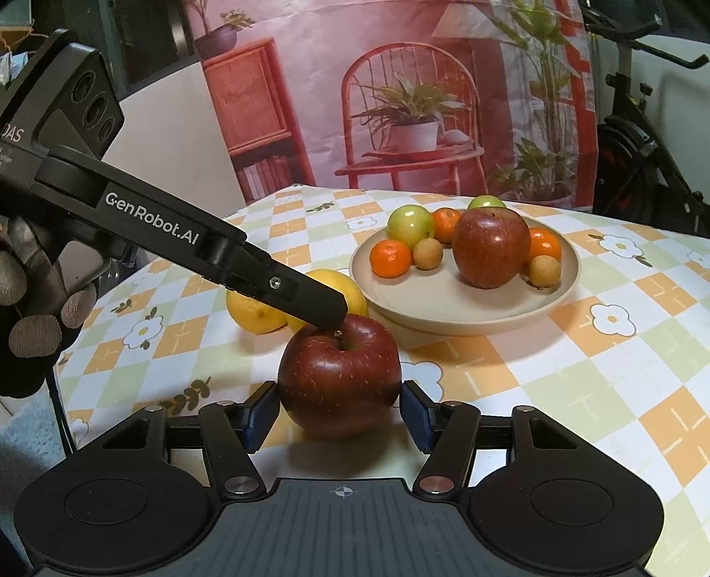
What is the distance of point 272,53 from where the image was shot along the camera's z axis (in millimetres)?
666

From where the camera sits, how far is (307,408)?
0.415ft

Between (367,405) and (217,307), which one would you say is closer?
(367,405)

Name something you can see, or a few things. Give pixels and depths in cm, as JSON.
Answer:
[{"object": "beige plate", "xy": [443, 306], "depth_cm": 24.4}, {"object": "red apple", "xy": [339, 377], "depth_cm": 12.5}, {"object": "printed backdrop", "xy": [399, 111], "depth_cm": 79.1}]

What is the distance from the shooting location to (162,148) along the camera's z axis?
1040mm

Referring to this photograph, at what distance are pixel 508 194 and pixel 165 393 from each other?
1.089m

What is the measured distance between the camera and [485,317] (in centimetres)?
22.2

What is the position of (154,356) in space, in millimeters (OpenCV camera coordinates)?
(-179, 44, 281)

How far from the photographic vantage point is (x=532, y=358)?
0.606 ft

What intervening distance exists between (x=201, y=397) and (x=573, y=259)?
0.309 m

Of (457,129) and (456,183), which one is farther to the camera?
(456,183)

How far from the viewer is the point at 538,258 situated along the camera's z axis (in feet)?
0.734

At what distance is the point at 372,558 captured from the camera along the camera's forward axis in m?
0.038

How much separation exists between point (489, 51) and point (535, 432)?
41.91 inches

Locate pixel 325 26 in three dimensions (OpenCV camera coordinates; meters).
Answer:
(-0.041, -0.750, 0.633)

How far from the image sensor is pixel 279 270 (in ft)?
0.434

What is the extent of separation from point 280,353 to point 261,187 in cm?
76.5

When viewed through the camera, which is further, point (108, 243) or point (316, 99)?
point (316, 99)
